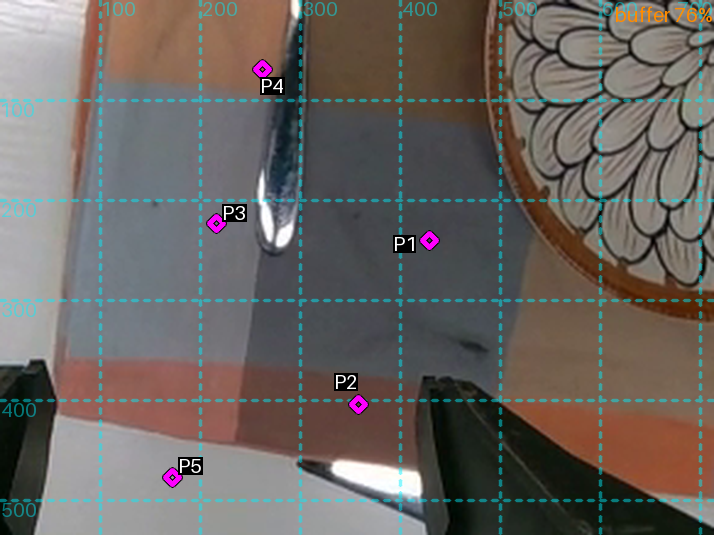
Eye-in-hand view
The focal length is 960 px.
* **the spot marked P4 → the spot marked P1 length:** 90 mm
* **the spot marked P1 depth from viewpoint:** 369 mm
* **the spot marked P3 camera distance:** 350 mm
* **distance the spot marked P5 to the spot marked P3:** 109 mm
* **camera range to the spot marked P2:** 382 mm
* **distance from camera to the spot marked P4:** 337 mm
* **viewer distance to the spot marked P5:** 383 mm
